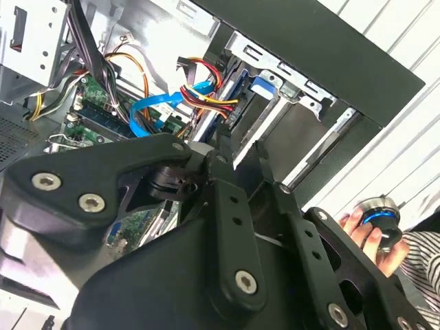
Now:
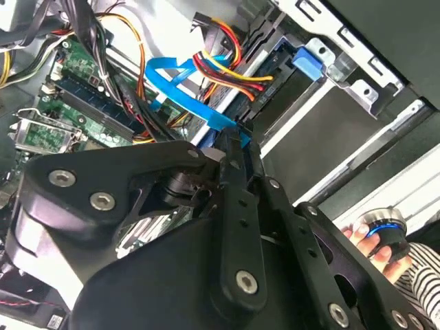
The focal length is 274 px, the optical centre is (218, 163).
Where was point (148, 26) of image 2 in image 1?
[148, 58]
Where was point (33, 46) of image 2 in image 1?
[60, 85]
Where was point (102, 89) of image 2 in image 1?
[115, 113]
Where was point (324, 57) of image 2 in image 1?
[275, 82]
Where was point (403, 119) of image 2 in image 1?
[342, 122]
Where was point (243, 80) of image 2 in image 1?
[217, 104]
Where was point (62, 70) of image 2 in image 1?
[82, 100]
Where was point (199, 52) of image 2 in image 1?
[183, 85]
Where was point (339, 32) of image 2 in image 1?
[279, 66]
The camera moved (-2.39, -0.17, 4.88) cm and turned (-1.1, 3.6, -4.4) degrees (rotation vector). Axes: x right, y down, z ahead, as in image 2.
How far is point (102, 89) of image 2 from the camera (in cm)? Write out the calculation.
Match in image 1: (115, 113)
Lens distortion: small
Corrected for the turn = (115, 113) rotated by (1.1, -3.6, 4.4) degrees = (99, 98)
Parallax in y = 98 - 89 = 9 px, too small to triangulate
Depth by eye ≈ 29.1 cm
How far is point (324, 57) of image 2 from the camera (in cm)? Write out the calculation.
Match in image 1: (275, 82)
Lens distortion: small
Corrected for the turn = (275, 82) rotated by (1.1, -3.6, 4.4) degrees = (264, 81)
Parallax in x = 264 - 324 = -60 px
Pixels from centre = 264 - 218 = 46 px
Depth = (focal length * move right - pixels from centre * move ahead) / parallax = (274 * (-2.39) - 46 * 4.88) / (-60) = (-654.86 - 224.48) / (-60) = -879.34 / (-60) = 14.7 cm
